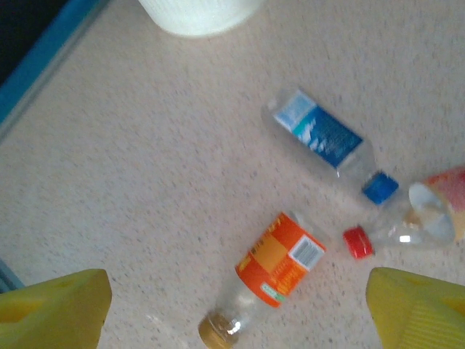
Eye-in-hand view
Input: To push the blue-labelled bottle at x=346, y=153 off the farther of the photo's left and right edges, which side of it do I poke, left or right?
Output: Right
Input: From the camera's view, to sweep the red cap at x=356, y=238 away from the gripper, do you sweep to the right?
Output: Yes
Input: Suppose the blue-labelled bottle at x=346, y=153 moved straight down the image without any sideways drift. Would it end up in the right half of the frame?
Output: Yes
